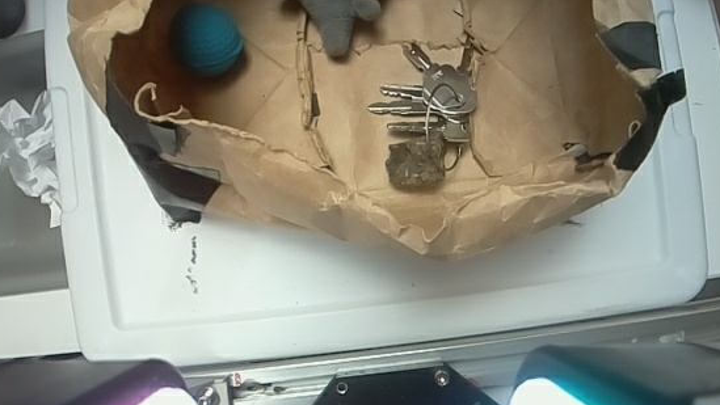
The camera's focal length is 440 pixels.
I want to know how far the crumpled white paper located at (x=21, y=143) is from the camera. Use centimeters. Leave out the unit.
30.4
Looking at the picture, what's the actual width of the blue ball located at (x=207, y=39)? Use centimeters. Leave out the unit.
4.0
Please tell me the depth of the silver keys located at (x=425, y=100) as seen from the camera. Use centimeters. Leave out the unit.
26.5
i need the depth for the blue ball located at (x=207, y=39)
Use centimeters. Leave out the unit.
23.8
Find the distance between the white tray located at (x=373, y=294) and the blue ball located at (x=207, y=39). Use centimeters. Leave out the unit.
17.7
